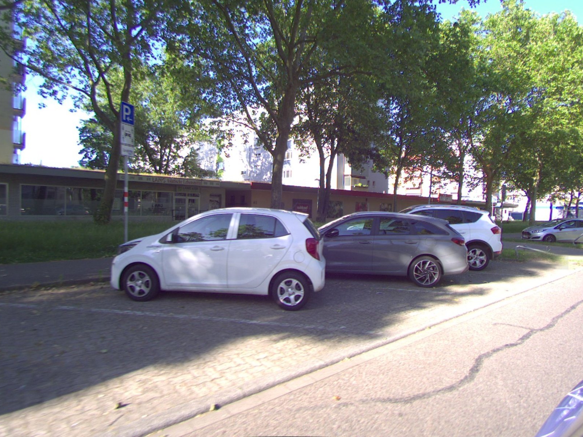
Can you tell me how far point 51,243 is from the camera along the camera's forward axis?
9442 mm

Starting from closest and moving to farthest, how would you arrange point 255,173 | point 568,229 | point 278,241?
1. point 278,241
2. point 568,229
3. point 255,173

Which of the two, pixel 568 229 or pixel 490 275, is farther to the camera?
pixel 568 229

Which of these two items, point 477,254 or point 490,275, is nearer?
point 490,275

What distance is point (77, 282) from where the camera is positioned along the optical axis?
656cm

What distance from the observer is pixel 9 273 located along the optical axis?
673cm

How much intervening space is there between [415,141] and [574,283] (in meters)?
17.2

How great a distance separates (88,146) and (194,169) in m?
19.7

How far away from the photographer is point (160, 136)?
44.4 m

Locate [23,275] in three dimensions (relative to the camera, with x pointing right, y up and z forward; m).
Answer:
(-4.88, -1.00, 6.57)

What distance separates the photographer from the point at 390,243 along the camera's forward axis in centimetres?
753

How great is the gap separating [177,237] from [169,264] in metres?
0.41

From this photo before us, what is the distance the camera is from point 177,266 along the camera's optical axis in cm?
562

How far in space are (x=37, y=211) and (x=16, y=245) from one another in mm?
16983

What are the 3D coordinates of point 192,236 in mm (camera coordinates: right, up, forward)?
(-1584, -282, 5782)

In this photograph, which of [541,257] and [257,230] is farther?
[541,257]

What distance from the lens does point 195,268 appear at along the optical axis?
18.3ft

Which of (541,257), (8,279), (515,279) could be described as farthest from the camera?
(541,257)

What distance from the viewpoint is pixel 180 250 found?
18.4 feet

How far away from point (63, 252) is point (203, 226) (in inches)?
177

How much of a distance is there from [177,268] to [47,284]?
2572mm

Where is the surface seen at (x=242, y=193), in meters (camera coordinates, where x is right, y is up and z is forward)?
(-4.94, 2.39, 36.12)

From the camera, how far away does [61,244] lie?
9566mm
